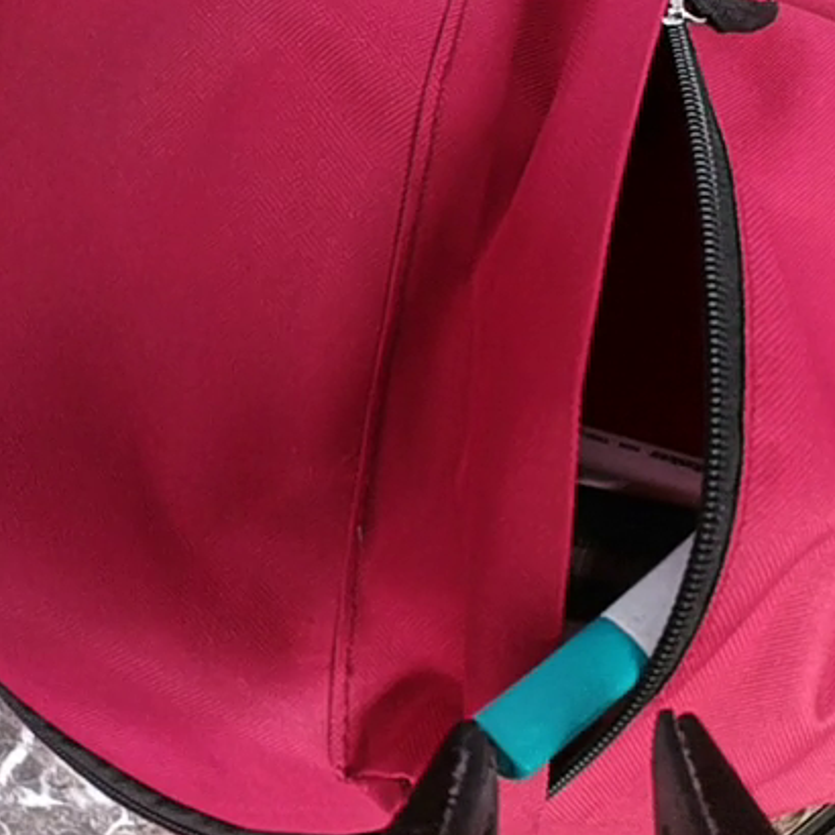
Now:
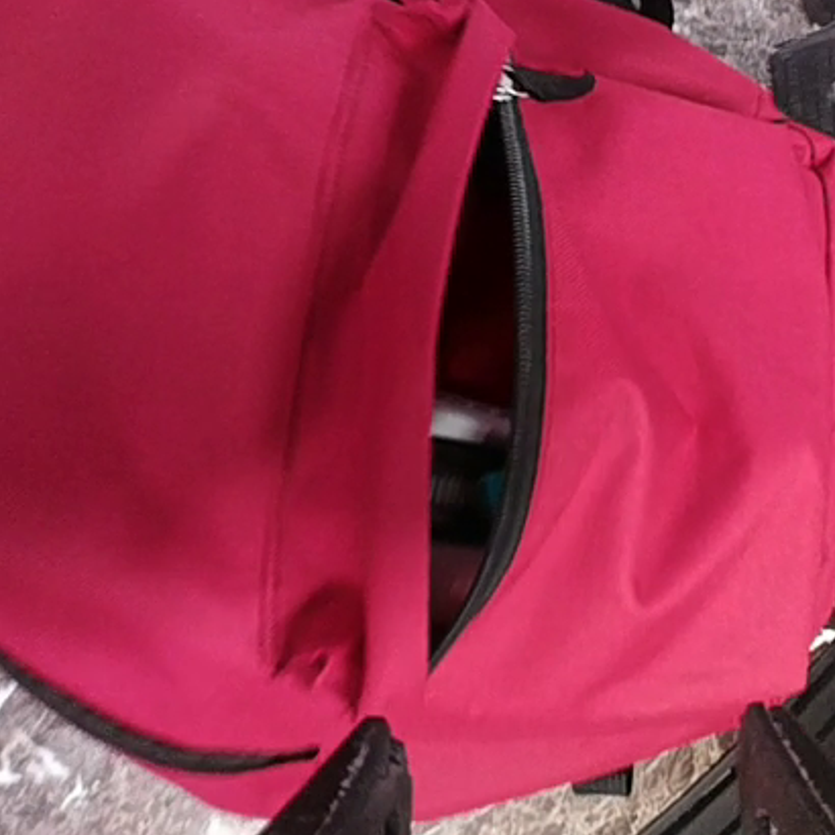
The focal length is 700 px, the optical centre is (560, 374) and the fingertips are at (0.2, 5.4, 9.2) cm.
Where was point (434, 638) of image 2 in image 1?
[558, 765]
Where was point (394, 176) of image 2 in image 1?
[515, 123]
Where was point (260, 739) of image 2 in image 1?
[325, 827]
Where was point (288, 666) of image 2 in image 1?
[362, 774]
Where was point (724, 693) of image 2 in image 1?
out of view
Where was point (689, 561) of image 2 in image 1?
out of view
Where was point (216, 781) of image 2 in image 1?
out of view
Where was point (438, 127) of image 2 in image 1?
[586, 56]
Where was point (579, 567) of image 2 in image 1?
[752, 674]
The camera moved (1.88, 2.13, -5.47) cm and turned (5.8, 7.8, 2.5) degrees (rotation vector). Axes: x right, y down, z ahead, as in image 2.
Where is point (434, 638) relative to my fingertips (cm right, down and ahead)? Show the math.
Same point in image 1: (558, 765)
Lens distortion: too large to triangulate
Estimated depth ~ 16.3 cm
Right of the camera ~ -3.1 cm
Down from the camera ~ 6.5 cm
Offset = (right, down, depth) - fingertips = (-3.1, 6.5, 16.3) - (0.2, 5.4, 9.2) = (-3.3, 1.1, 7.1) cm
Between the fingers? no
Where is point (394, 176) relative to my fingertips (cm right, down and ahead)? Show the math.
Same point in image 1: (515, 123)
Lens distortion: too large to triangulate
Estimated depth ~ 19.4 cm
Right of the camera ~ -4.8 cm
Down from the camera ~ -5.8 cm
Offset = (right, down, depth) - fingertips = (-4.8, -5.8, 19.4) - (0.2, 5.4, 9.2) = (-5.0, -11.2, 10.2) cm
Between the fingers? no
